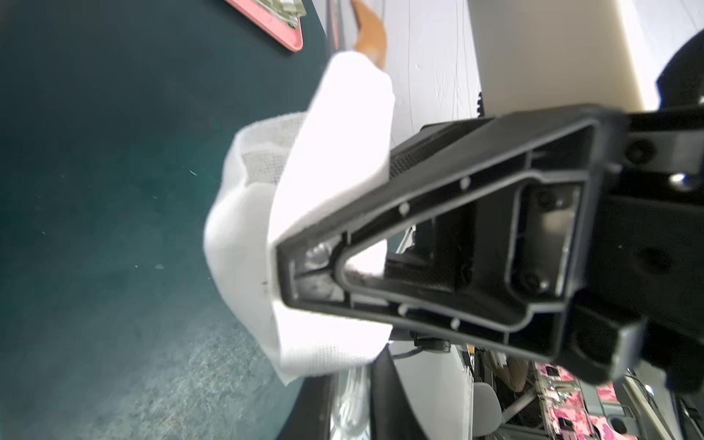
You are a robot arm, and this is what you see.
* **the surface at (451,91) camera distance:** 0.522m
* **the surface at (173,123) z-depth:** 0.245m
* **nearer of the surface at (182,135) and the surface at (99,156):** the surface at (99,156)
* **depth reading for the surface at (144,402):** 0.181m
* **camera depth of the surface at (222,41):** 0.317m
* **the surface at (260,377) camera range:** 0.253m
